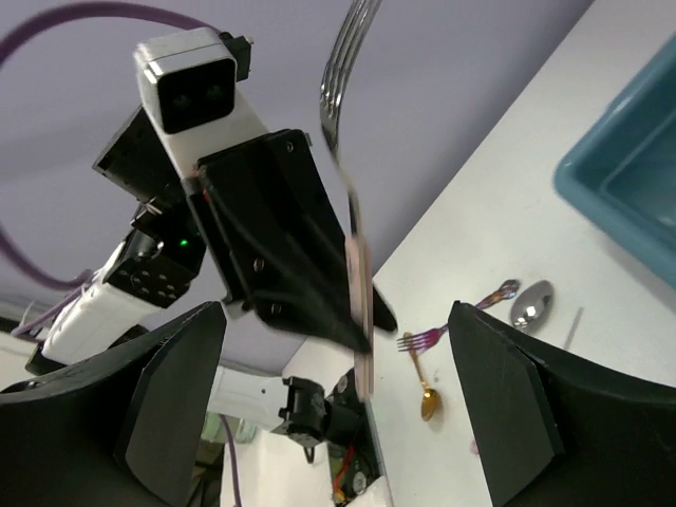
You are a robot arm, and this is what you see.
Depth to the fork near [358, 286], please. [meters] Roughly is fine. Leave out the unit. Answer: 0.20
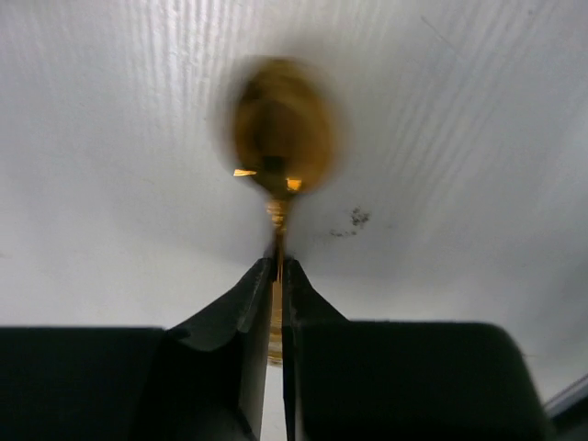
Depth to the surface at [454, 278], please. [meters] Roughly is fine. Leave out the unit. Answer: 0.14
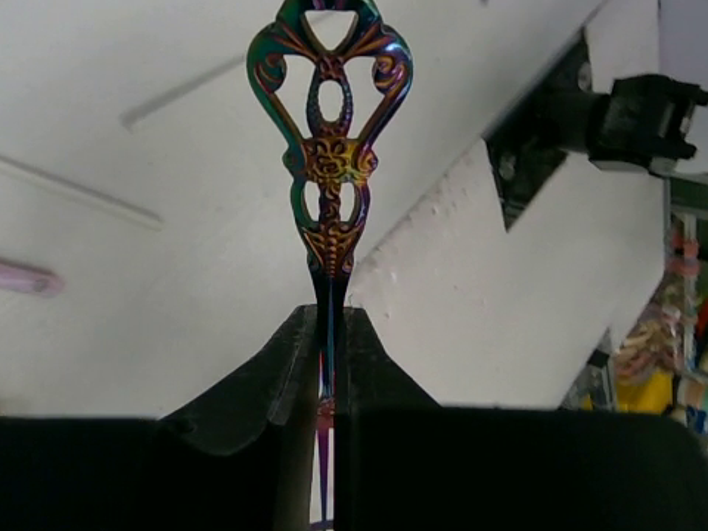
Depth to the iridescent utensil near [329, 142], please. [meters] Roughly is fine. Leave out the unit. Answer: 0.12
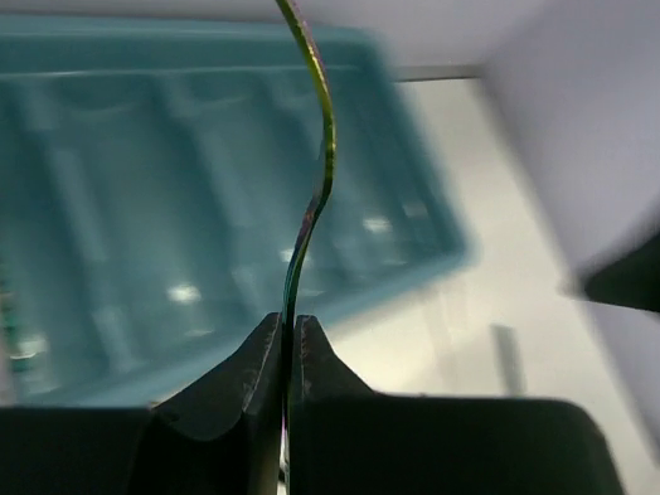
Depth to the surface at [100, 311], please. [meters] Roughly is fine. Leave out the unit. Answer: 0.36
